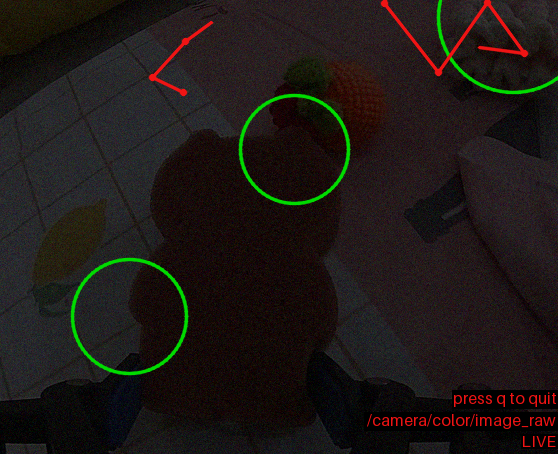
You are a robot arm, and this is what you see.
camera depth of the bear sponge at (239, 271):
144 mm
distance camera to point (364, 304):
173 mm
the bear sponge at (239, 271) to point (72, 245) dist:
114 mm
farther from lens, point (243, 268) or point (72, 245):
Point (72, 245)
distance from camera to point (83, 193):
226 mm
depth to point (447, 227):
184 mm
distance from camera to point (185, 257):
148 mm
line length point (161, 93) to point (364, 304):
175 mm
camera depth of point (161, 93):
255 mm
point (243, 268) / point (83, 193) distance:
130 mm
